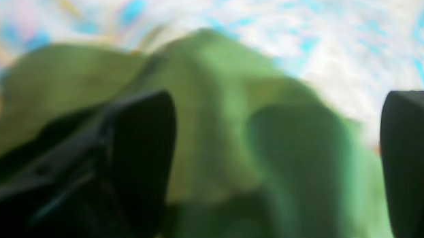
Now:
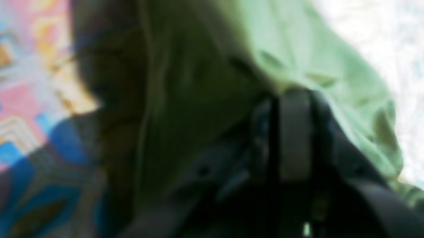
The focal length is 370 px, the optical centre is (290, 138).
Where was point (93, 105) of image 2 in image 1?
out of view
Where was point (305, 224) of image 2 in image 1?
moved
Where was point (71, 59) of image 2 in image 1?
out of view
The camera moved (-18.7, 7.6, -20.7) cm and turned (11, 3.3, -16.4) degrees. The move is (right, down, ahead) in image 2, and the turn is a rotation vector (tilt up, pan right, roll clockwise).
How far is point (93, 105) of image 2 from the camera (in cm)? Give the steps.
Same point in image 1: out of view, so can't triangulate
Depth ≈ 13.5 cm
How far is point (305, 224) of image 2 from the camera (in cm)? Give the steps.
Same point in image 1: it moved, so can't triangulate
Depth ≈ 10.3 cm
